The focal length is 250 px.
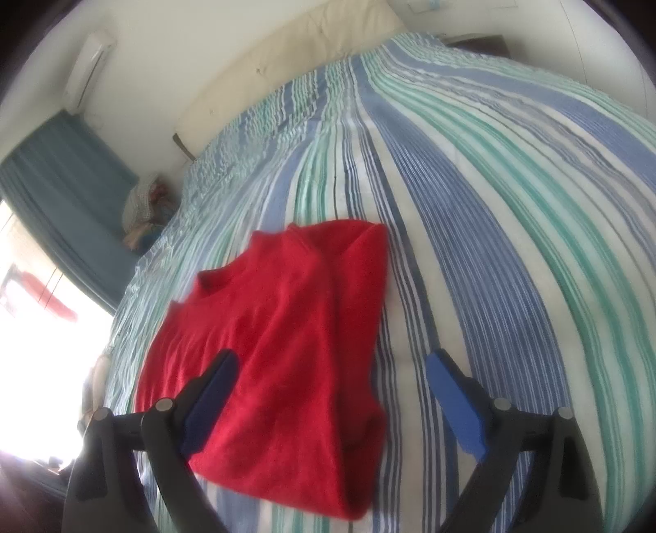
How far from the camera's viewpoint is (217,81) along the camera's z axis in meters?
1.058

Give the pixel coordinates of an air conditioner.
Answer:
[88, 68]

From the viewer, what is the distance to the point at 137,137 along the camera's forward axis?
1421mm

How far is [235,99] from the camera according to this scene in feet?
3.674

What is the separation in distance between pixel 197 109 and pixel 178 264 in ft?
4.434

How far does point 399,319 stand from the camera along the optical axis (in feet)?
0.488

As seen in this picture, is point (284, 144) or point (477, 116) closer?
point (477, 116)

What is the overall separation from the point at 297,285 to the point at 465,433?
15.9cm

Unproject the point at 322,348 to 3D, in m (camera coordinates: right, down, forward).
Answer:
(-0.005, 0.040, 0.146)

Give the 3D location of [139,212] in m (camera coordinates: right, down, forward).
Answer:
(-1.574, -0.564, 1.582)

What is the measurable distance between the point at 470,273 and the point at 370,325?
68 millimetres

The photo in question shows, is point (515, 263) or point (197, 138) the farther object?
point (197, 138)

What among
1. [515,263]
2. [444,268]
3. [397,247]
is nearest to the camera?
[515,263]

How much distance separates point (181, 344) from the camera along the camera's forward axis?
0.929 ft

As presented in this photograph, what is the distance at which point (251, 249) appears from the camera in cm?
27.3

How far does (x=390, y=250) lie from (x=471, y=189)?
81mm

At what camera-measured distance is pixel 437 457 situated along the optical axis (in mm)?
93

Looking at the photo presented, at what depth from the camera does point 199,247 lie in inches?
19.72
